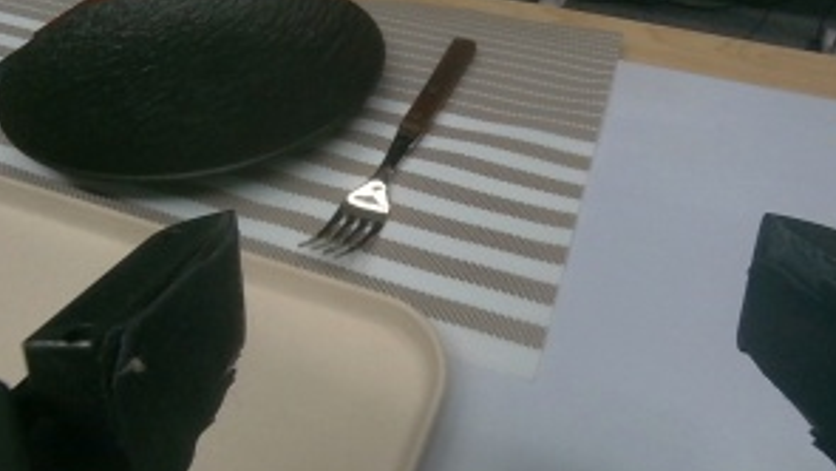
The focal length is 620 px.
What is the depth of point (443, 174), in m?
0.31
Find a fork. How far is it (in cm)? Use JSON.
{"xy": [398, 151], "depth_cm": 31.8}
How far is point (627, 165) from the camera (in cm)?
32.0
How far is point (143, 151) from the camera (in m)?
0.30
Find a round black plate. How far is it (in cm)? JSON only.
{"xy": [191, 72], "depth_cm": 36.2}
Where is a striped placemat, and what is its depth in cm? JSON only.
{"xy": [511, 177], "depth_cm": 31.2}
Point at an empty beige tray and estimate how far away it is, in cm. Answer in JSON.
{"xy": [1, 299], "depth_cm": 25.2}
